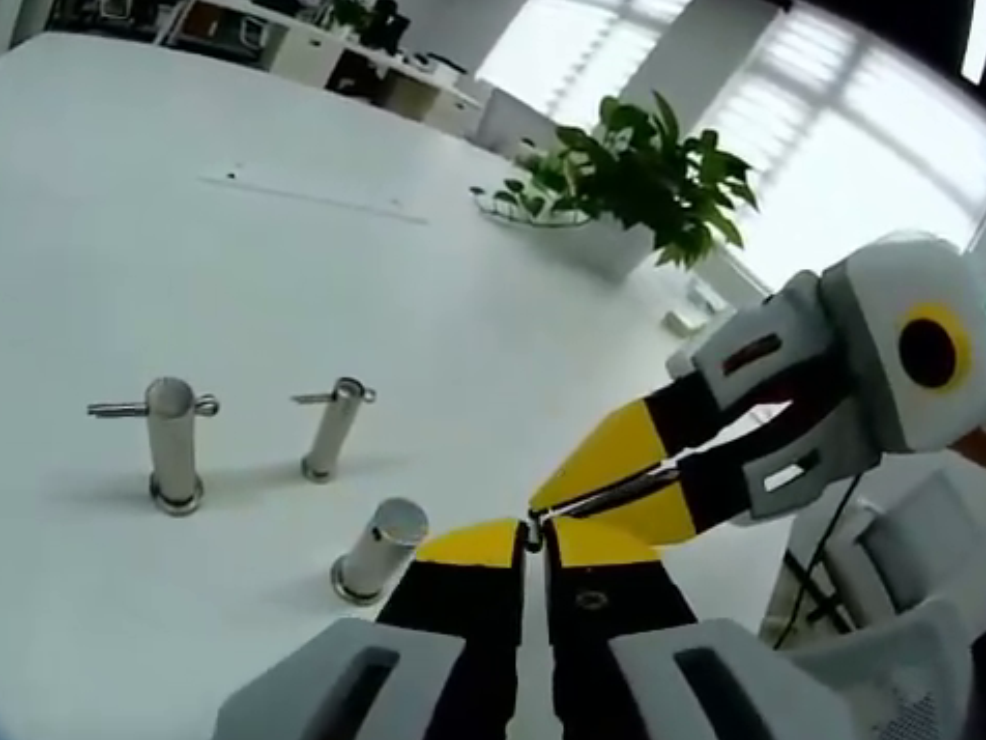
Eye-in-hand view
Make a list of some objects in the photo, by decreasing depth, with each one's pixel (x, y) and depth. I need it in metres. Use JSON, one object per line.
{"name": "white chair", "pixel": [251, 32], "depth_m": 2.702}
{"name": "green potted plant", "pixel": [630, 187], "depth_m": 0.738}

